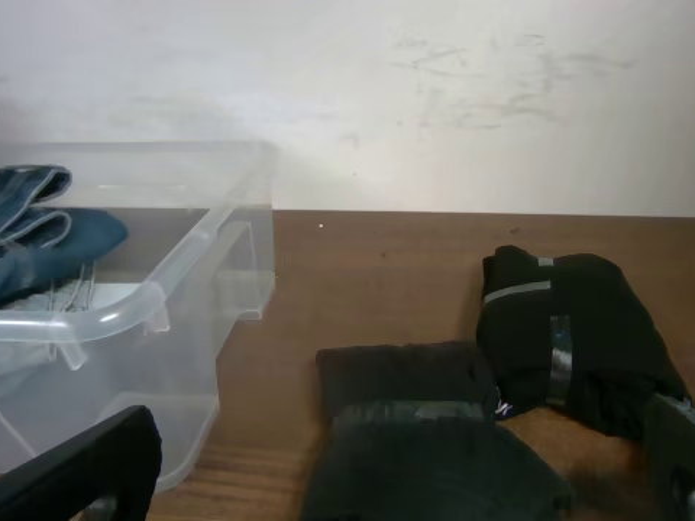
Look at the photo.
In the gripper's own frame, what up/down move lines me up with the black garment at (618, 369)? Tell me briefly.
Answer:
The gripper should go 4 inches down.
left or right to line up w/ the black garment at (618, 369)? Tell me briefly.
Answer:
Right, as far as I can tell.
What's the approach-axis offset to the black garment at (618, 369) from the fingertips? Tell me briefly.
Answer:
Looks like 7 inches.
